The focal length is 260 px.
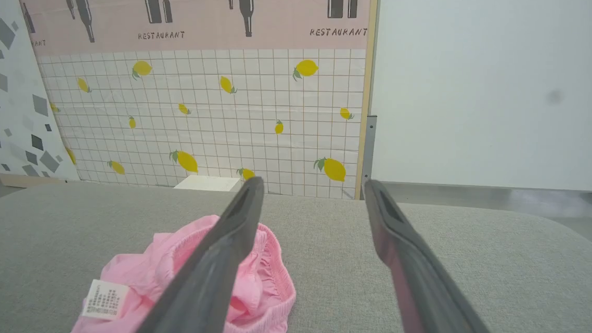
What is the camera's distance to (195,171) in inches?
41.36

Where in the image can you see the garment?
(151, 270)

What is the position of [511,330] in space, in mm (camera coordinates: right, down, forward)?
(189, 144, 213)

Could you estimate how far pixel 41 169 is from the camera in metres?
1.202

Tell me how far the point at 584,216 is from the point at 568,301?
1212mm

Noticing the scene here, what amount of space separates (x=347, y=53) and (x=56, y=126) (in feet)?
3.983

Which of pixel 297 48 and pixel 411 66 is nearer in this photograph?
pixel 297 48

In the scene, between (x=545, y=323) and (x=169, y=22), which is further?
(x=169, y=22)

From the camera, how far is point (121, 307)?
197 millimetres

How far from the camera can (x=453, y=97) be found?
91.0cm

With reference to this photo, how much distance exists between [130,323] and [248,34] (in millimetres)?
820

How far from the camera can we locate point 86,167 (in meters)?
1.145

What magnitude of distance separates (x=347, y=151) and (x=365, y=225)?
552 millimetres

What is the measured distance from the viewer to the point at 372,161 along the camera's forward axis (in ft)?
3.481

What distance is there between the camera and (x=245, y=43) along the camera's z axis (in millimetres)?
821

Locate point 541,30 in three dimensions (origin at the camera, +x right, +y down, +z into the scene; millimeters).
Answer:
(813, -450, 780)

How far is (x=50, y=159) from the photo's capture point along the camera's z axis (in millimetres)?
1162

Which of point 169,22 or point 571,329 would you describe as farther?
point 169,22
